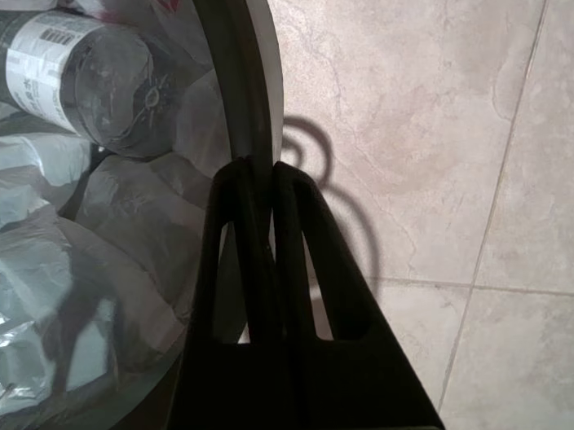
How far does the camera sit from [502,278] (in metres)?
0.53

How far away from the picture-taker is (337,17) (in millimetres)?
421

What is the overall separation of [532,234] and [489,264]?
0.05 metres

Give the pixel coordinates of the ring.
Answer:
[243,66]

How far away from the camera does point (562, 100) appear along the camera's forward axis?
47.5cm

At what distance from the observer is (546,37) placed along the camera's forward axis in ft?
1.49

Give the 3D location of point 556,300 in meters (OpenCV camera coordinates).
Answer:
(0.259, 0.082, 0.544)

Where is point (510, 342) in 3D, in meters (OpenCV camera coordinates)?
(0.219, 0.126, 0.553)

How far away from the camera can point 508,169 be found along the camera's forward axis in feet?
1.61

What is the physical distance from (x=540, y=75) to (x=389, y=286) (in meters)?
0.22

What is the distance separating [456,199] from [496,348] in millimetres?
168

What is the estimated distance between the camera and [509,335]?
54.9 centimetres

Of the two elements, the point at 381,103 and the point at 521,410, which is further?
the point at 521,410

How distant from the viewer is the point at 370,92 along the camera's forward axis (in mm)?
446

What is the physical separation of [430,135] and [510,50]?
9.3 cm

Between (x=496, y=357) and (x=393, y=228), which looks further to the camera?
(x=496, y=357)

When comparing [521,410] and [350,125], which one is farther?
[521,410]

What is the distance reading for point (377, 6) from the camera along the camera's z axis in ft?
1.39
